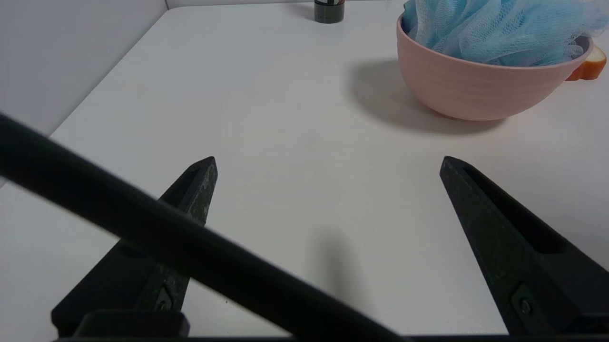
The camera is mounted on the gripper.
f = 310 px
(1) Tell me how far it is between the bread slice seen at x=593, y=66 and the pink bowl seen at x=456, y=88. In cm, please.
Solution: Roughly 21.0 cm.
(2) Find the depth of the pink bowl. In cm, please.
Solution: Roughly 23.3 cm.
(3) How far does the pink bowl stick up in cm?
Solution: Roughly 7.1 cm.
